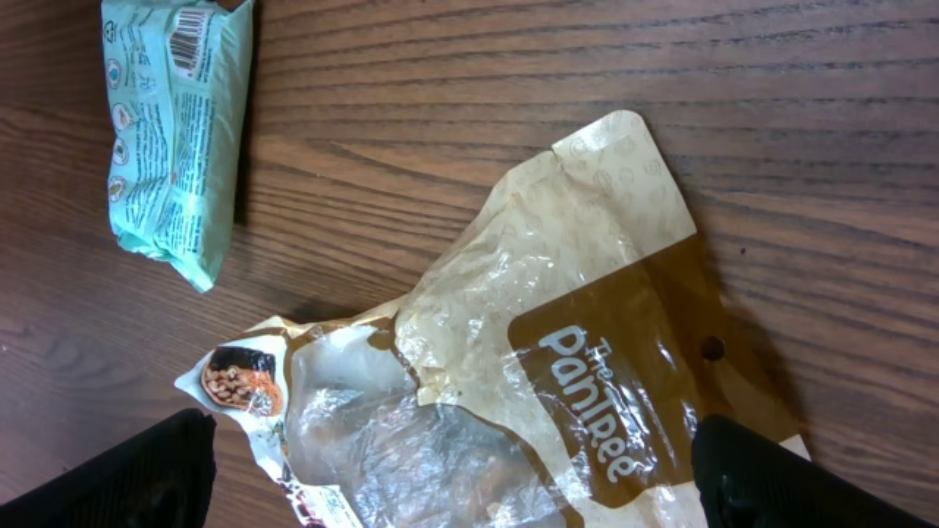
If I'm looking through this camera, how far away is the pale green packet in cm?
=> 19.1 centimetres
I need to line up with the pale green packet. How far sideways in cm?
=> Left 11.7 centimetres
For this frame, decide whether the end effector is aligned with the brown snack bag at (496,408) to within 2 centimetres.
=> No
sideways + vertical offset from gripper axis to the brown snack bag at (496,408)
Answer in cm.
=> Right 1.0 centimetres, down 4.0 centimetres
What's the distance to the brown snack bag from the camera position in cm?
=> 15.9 centimetres
